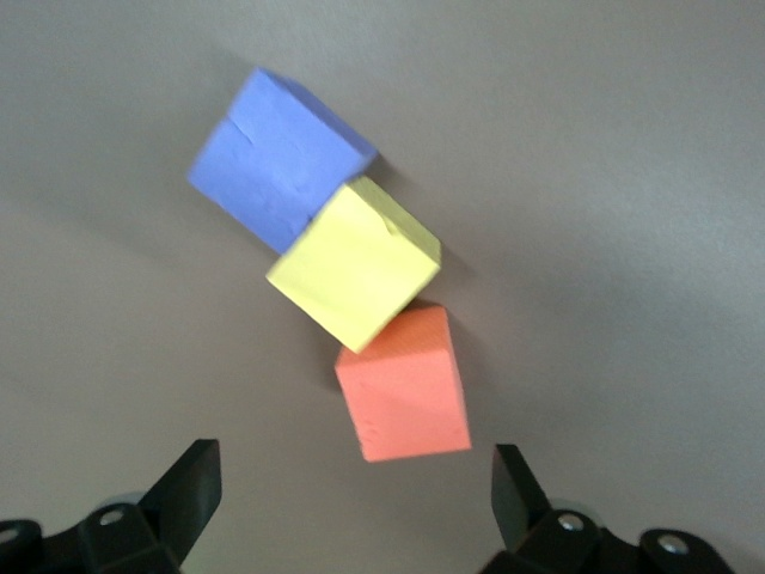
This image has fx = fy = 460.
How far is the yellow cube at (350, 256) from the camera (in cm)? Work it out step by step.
Physical span ≈ 6.0 cm
Opposite edges: (310, 223), (406, 304)
Apparent span = sqrt((406 - 310)^2 + (304 - 223)^2) = 126 px
Depth = focal length * physical span / apparent span = 460 * 6.0 / 126 = 21.9 cm
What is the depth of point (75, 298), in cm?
30.8
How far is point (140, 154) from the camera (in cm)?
27.2
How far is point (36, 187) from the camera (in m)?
0.284
